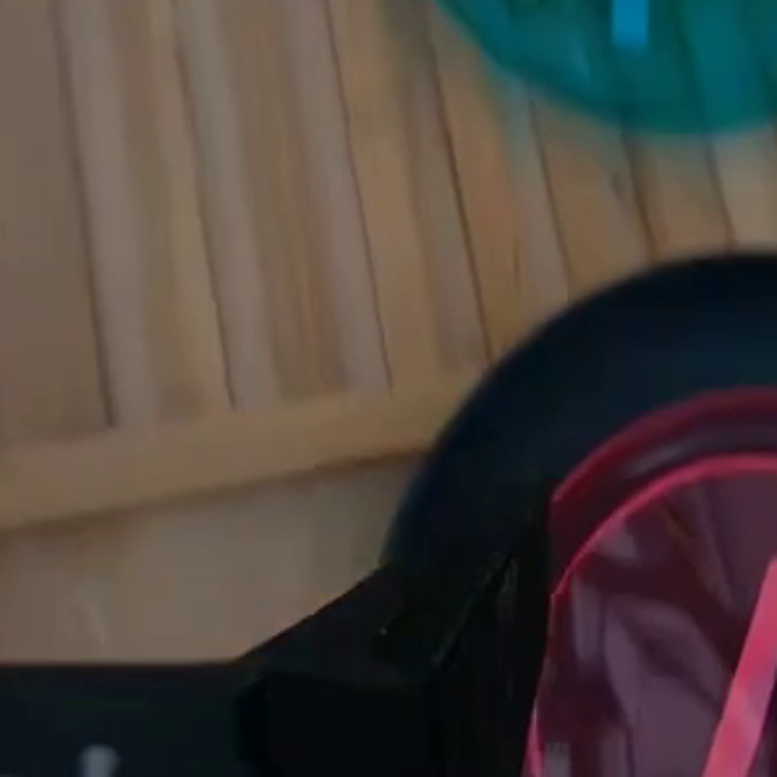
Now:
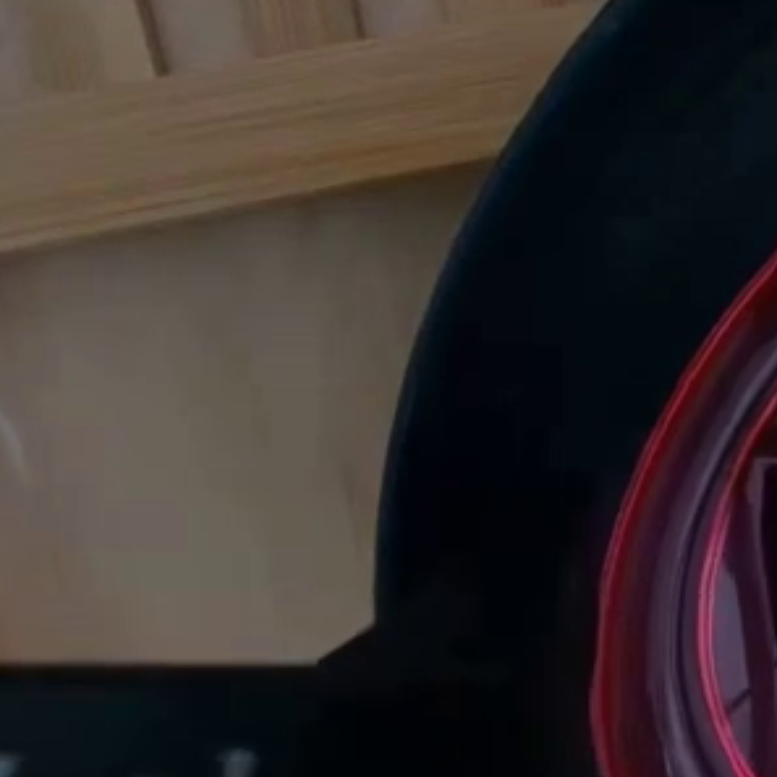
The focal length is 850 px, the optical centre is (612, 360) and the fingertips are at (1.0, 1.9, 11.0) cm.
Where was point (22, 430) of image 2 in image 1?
[107, 617]
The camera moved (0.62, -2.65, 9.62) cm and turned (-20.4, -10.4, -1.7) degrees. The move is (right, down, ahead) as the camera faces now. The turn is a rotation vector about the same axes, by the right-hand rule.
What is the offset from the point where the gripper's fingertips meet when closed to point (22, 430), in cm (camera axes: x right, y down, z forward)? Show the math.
Match in image 1: (107, 617)
Lens distortion: small
With the camera's turn undone = (107, 617) rotated by (20.4, 10.4, 1.7) degrees = (310, 287)
Parallax in x = 310 - 22 = 288 px
Pixels from centre = 310 - 612 = -302 px
Depth = (focal length * move right - pixels from centre * move ahead) / parallax = (850 * 0.62 - (-302) * 9.62) / 288 = (527 - (-2905.24)) / 288 = 3432.24 / 288 = 11.9 cm
Right of the camera = (x - centre x) * depth / focal length = (22 - 612) * 11.9 / 850 = -8.3 cm
Down from the camera = (y - centre y) * depth / focal length = (430 - 360) * 11.9 / 850 = 1.0 cm
Offset = (right, down, depth) - fingertips = (-8.3, 1.0, 11.9) - (1.0, 1.9, 11.0) = (-9.3, -0.9, 0.9) cm
Would the fingertips close on that exact spot? no
